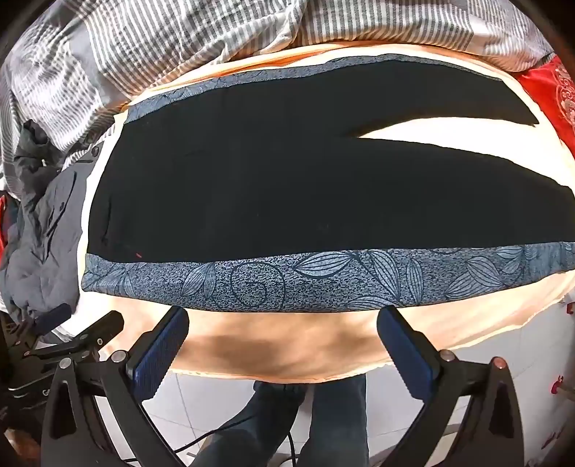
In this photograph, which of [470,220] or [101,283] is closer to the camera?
[470,220]

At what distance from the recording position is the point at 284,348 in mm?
193

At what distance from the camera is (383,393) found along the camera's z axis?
0.554m

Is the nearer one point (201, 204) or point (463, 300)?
point (463, 300)

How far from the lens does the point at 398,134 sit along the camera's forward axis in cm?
20.9

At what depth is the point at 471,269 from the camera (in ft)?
0.469

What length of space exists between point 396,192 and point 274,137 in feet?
0.453

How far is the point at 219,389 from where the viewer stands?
0.647 m

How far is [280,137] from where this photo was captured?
0.226 meters

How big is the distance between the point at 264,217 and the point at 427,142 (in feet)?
0.647

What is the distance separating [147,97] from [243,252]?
35.0cm

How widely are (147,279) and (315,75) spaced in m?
0.329

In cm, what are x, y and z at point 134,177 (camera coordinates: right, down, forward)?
(-21.1, -8.0, 24.9)

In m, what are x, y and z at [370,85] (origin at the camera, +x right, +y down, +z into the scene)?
(0.104, -0.187, 0.222)

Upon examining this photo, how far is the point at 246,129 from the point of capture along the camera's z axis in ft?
0.776

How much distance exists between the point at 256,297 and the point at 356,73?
11.69 inches

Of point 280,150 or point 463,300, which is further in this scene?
point 280,150

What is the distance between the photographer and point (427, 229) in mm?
168

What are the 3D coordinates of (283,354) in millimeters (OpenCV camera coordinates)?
(-4, 116, 193)

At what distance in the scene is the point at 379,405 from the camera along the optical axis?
546mm

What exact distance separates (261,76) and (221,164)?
0.159 metres
